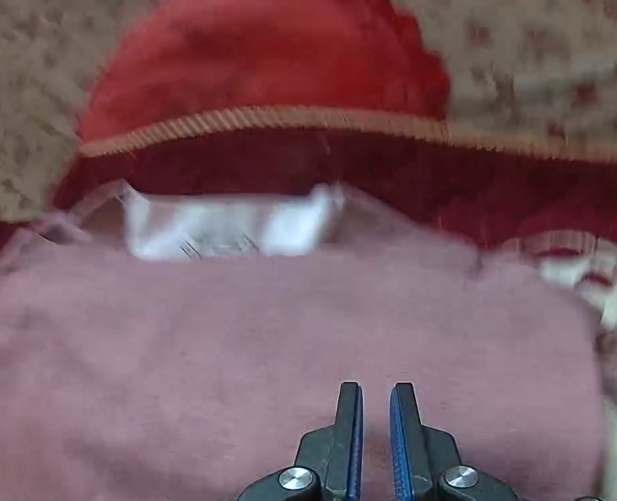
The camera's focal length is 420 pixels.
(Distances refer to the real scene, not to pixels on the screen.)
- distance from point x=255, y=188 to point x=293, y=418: 17 cm
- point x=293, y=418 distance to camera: 16 cm
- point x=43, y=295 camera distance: 26 cm
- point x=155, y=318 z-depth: 22 cm
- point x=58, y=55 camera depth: 53 cm
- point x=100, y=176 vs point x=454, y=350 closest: point x=454, y=350
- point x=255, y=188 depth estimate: 28 cm
